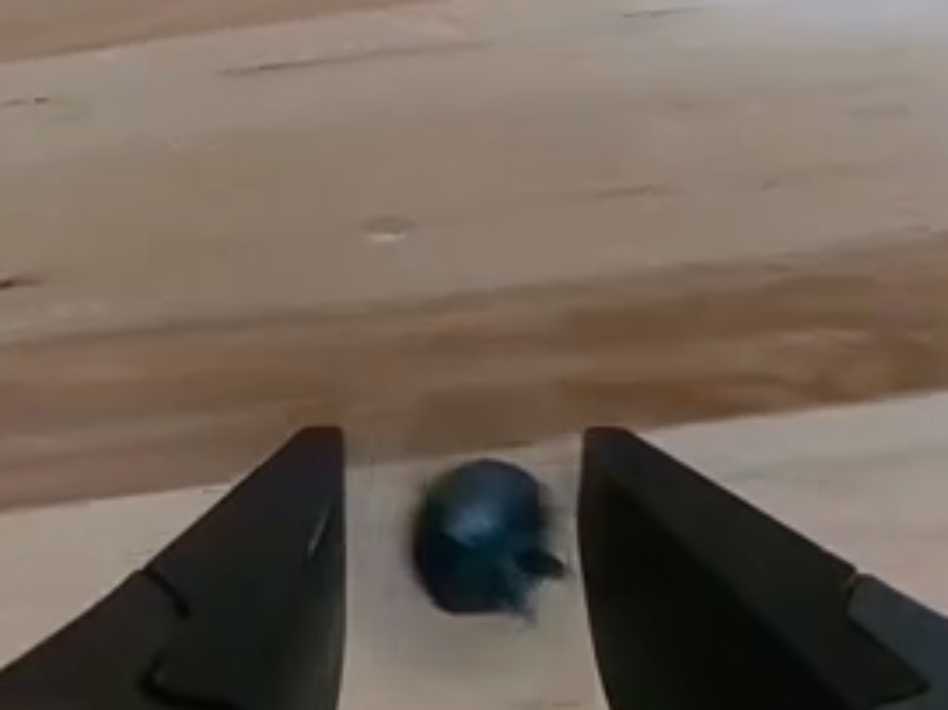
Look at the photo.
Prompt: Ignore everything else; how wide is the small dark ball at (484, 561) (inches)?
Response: 0.5 in.

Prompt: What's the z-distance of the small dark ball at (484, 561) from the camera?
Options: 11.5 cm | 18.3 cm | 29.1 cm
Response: 11.5 cm

